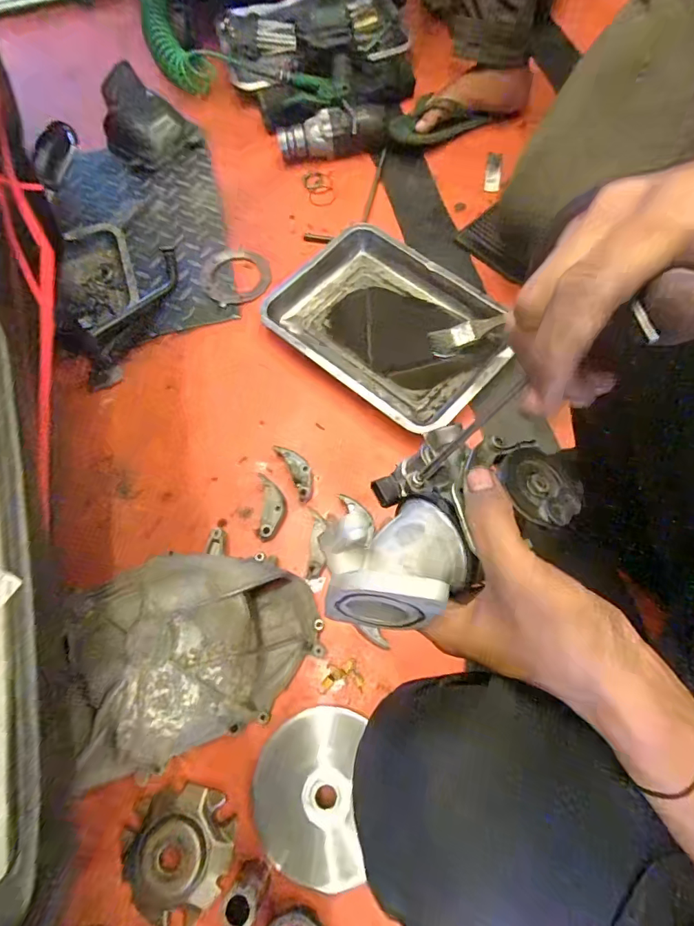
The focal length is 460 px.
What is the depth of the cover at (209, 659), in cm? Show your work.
Opposite edges: (65, 648), (318, 648)
Real size parallel to the image plane ≈ 28.6 cm
Size in the image = 318 - 65 = 253 px
Distance from the camera = focal length × real size / size in the image = 460 × 28.6 / 253 = 52.0 cm
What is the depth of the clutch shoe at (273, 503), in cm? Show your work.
Opposite edges: (266, 476), (263, 542)
Real size parallel to the image plane ≈ 8.7 cm
Size in the image = √((266 - 263)² + (542 - 476)²) = 66 px
Distance from the camera = focal length × real size / size in the image = 460 × 8.7 / 66 = 60.6 cm
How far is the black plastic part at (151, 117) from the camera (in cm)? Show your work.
Opposite edges: (101, 84), (174, 153)
Real size parallel to the image plane ≈ 19.4 cm
Size in the image = √((174 - 101)² + (153 - 84)²) = 100 px
Distance from the camera = focal length × real size / size in the image = 460 × 19.4 / 100 = 89.2 cm
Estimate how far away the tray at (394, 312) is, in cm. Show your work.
Opposite edges: (310, 261), (483, 389)
Real size parallel to the image plane ≈ 32.9 cm
Size in the image = √((483 - 310)² + (389 - 261)²) = 215 px
Distance from the camera = focal length × real size / size in the image = 460 × 32.9 / 215 = 70.4 cm
